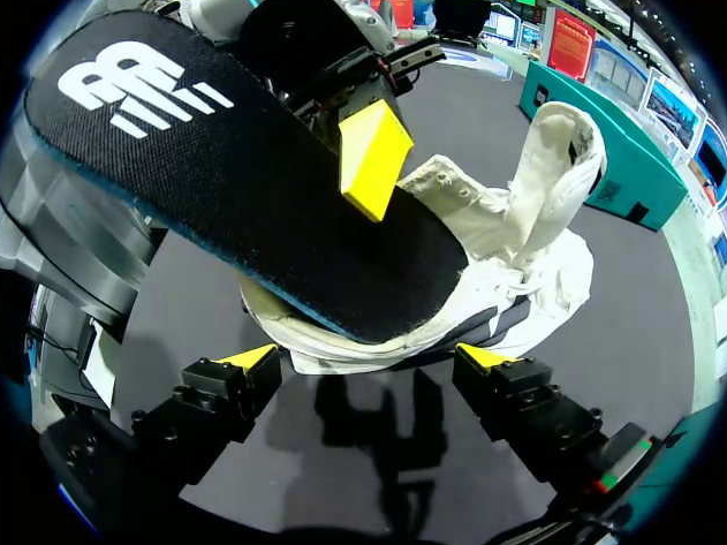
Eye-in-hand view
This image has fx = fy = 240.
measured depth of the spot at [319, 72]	105 mm
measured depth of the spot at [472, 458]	134 mm
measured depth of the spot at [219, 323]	204 mm
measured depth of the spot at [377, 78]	89 mm
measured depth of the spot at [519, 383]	64 mm
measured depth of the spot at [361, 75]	94 mm
